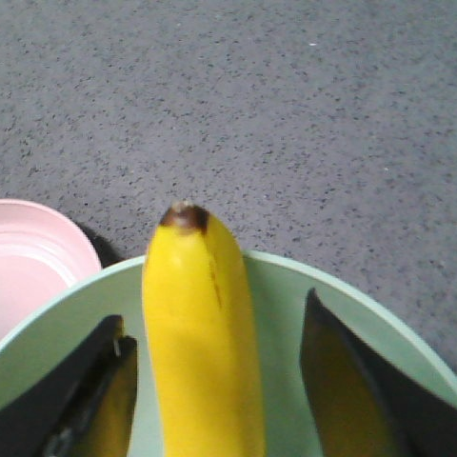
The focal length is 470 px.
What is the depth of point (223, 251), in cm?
16.0
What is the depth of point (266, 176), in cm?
32.1
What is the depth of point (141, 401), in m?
0.23
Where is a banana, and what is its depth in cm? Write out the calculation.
Position in the image: (195, 289)
Opposite edges: (148, 337), (253, 325)
Apparent size = sqrt((253 - 148)^2 + (337 - 325)^2) = 106 px
Physical size ≈ 3.8 cm
Distance = focal length * physical size / apparent size = 470 * 3.8 / 106 = 16.8 cm
